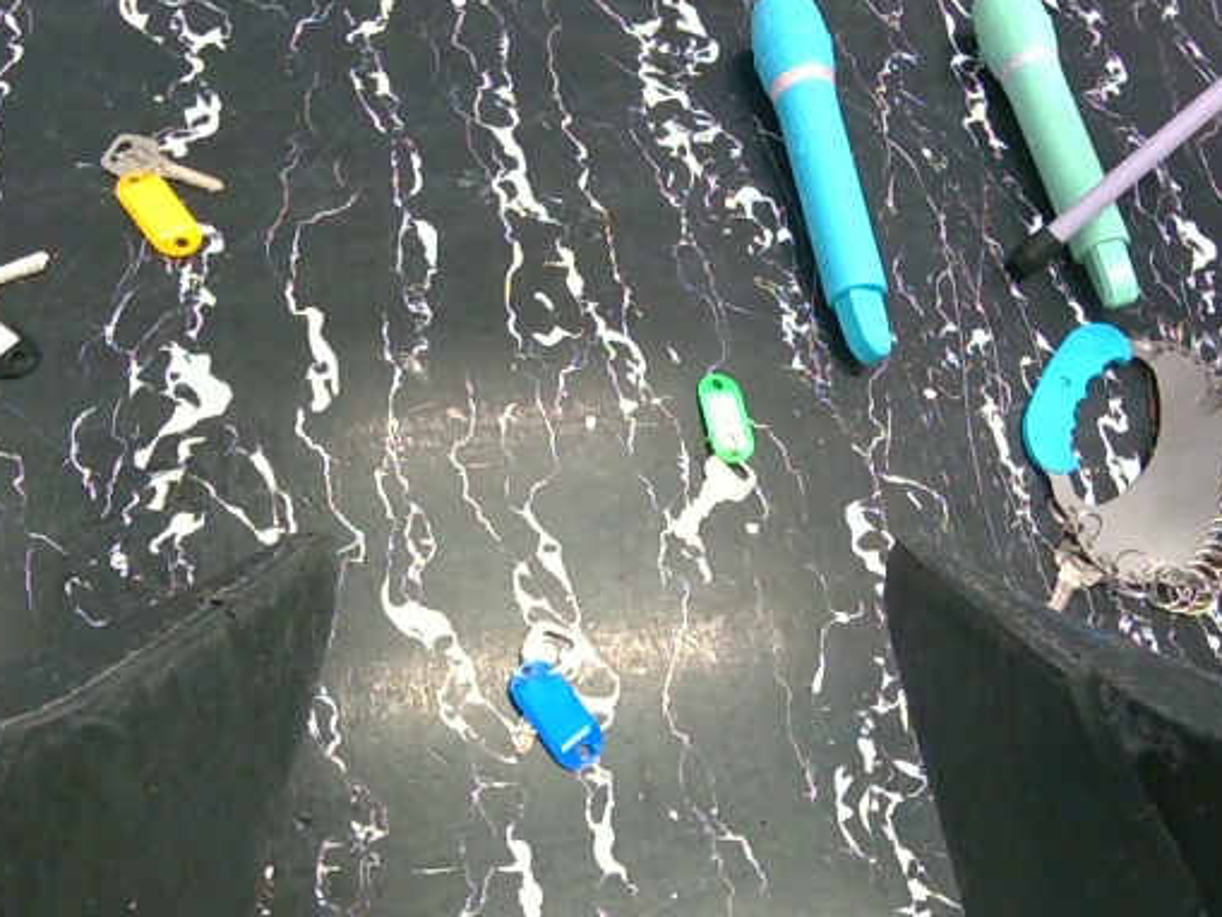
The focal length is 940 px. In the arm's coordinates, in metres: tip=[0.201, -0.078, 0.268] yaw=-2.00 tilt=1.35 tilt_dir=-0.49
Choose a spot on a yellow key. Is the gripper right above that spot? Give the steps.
Yellow key: at (145, 195)
Going straight down, the gripper lands at: (442, 773)
Error right in the image ~ -0.159 m
Error up in the image ~ 0.244 m
Image right, in the arm's axes = (cos(yaw), sin(yaw)) = (cos(-2.00), sin(-2.00)) = (-0.416, -0.909)
Image up, in the arm's axes = (-sin(yaw), cos(yaw)) = (0.909, -0.416)
Move = error right * image right + error up * image up = -0.159 * (-0.416, -0.909) + 0.244 * (0.909, -0.416) = (0.288, 0.043) m
Target = tip + move = (0.201, -0.078) + (0.288, 0.043) = (0.489, -0.035) m
Distance to move = sqrt(0.288**2 + 0.043**2) = 0.291 m
Lined up (within 0.02 m)? 0.291 >= 0.02, so no
